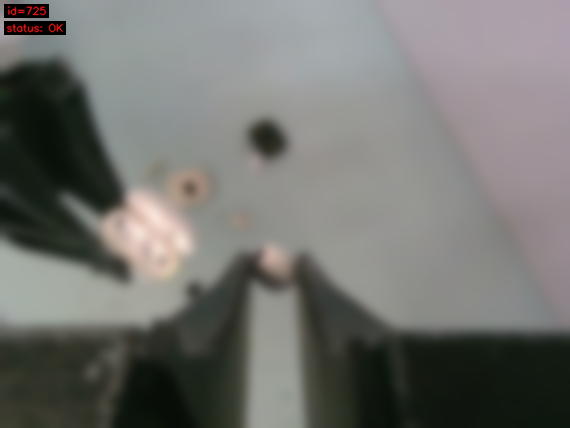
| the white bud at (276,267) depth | 14.4 cm |
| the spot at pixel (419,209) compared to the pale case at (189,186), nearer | the pale case at (189,186) |
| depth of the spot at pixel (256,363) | 46.0 cm |
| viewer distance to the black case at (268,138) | 53.6 cm |
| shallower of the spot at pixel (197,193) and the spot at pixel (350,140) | the spot at pixel (197,193) |
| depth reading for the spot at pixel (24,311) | 40.3 cm |
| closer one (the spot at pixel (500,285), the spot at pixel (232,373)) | the spot at pixel (232,373) |
